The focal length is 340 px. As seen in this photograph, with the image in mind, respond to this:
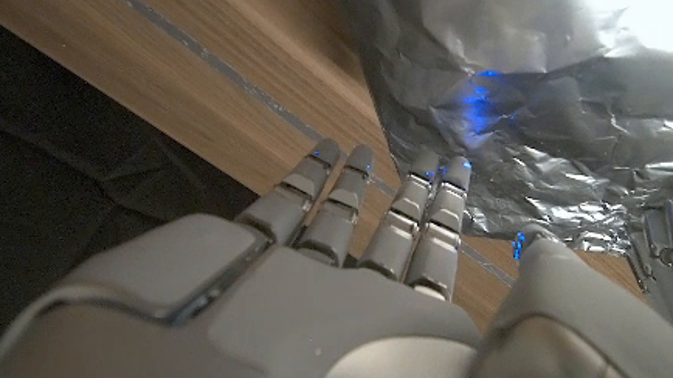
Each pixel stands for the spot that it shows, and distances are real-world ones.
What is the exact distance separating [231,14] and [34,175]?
391mm

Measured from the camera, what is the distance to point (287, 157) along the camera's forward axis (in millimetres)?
390

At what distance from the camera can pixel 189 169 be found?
53.5 centimetres

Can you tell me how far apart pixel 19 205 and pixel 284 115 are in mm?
368

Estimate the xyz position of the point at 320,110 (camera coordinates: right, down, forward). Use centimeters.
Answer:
(-1.0, -5.8, 28.3)

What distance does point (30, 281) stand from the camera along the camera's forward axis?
1.523 ft

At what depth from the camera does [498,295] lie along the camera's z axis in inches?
16.48

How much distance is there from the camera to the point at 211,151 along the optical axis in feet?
1.63

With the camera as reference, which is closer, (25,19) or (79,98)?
(25,19)

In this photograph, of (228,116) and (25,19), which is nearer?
(228,116)

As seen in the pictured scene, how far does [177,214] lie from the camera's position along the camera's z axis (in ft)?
1.71

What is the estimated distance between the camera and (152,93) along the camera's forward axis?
1.417 feet

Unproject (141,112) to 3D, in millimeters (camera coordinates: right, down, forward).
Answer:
(-246, -92, 500)

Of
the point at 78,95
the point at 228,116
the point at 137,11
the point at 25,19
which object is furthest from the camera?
the point at 78,95

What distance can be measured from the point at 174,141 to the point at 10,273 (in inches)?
8.61

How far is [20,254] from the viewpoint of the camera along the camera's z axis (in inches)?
18.40

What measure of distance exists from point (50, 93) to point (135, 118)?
0.302 feet
